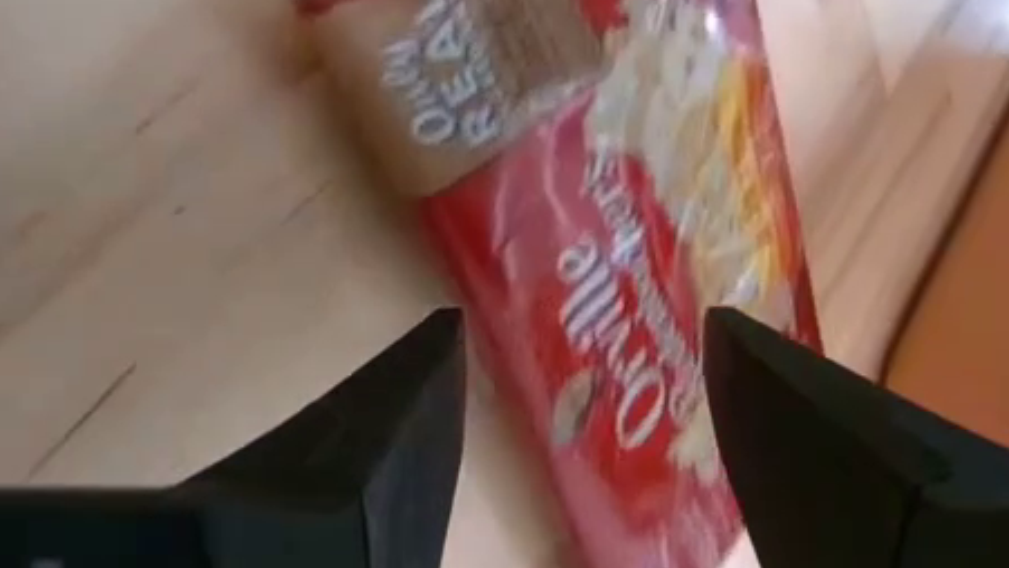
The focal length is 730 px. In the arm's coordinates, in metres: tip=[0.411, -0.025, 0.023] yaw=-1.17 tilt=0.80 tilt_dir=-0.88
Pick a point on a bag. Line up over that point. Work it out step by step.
Bag: pixel (576, 184)
Where the gripper would land: (523, 312)
Error right in the picture ≈ 0.011 m
Error up in the picture ≈ 0.020 m
Picture right, in the arm's axes = (cos(yaw), sin(yaw)) = (cos(-1.17), sin(-1.17)) = (0.390, -0.921)
Picture up, in the arm's axes = (-sin(yaw), cos(yaw)) = (0.921, 0.390)
Move = error right × picture right + error up × picture up = 0.011 × (0.390, -0.921) + 0.020 × (0.921, 0.390) = (0.023, -0.002) m
Target = tip + move = (0.411, -0.025) + (0.023, -0.002) = (0.434, -0.027) m
Distance to move = √(0.023² + (-0.002)²) = 0.023 m
Already lined up (within 0.02 m)? 0.023 ≥ 0.02, so no
